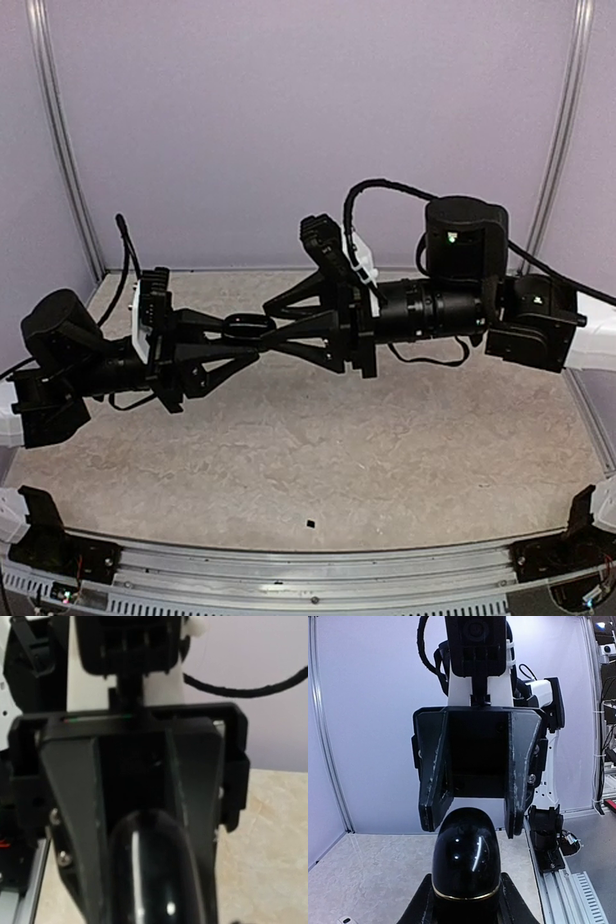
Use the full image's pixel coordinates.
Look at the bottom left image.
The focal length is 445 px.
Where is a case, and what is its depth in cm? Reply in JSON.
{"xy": [156, 871], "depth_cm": 9.9}
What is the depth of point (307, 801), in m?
0.682
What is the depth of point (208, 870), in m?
0.124
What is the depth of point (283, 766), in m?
0.806
